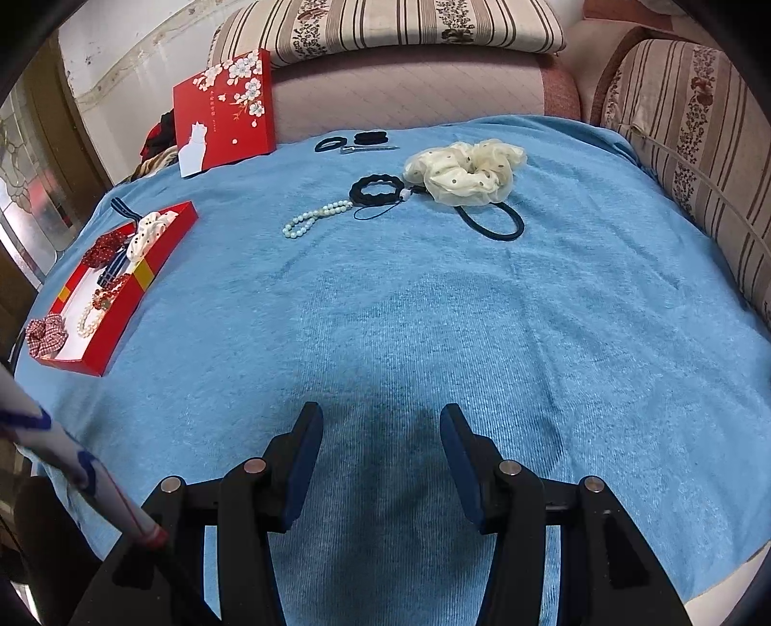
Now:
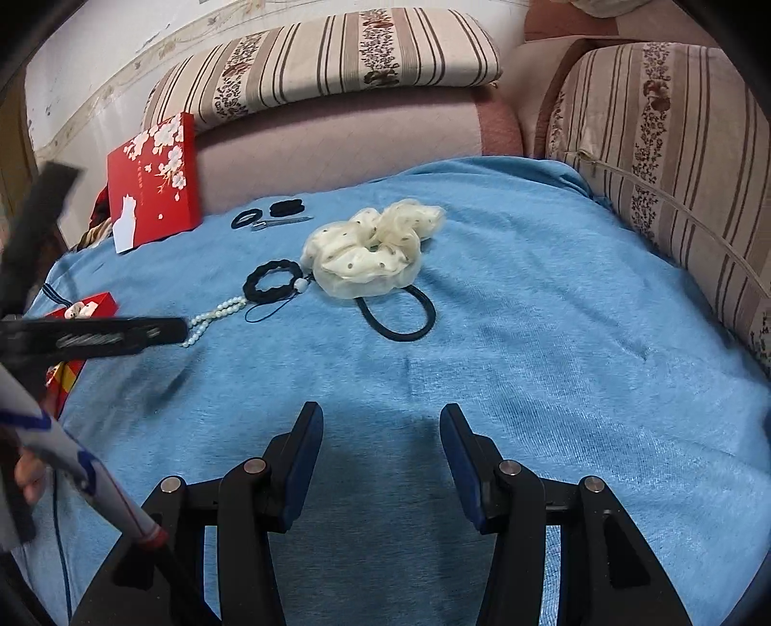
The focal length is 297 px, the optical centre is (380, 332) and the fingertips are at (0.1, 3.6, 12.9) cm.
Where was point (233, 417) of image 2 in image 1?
[357, 285]
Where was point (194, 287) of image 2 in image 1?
[296, 191]
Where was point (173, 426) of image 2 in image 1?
[292, 294]
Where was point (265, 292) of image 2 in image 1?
[374, 196]
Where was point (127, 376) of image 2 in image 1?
[225, 265]
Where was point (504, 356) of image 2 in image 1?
[576, 262]
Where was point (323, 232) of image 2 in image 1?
[428, 153]
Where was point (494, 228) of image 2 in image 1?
[559, 174]
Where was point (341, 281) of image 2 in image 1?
[445, 192]
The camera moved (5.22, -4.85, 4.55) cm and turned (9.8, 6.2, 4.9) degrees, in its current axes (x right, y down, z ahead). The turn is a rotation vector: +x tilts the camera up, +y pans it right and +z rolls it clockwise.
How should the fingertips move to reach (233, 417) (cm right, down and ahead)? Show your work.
Same point in image 1: (357, 285)
Lens distortion: too large to triangulate
Depth by eye ≈ 16.4 cm
Right of the camera ≈ -9.2 cm
Down from the camera ≈ 5.3 cm
Offset = (right, down, depth) - fingertips = (-9.2, 5.3, 16.4) - (0.1, 3.6, 12.9) = (-9.3, 1.7, 3.5) cm
Is that point where the fingertips would close? no
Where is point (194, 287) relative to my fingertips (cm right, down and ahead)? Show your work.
Same point in image 1: (296, 191)
Lens distortion: too large to triangulate
Depth by eye ≈ 26.7 cm
Right of the camera ≈ -19.7 cm
Down from the camera ≈ -4.8 cm
Offset = (right, down, depth) - fingertips = (-19.7, -4.8, 26.7) - (0.1, 3.6, 12.9) = (-19.8, -8.4, 13.8) cm
Is that point where the fingertips would close? no
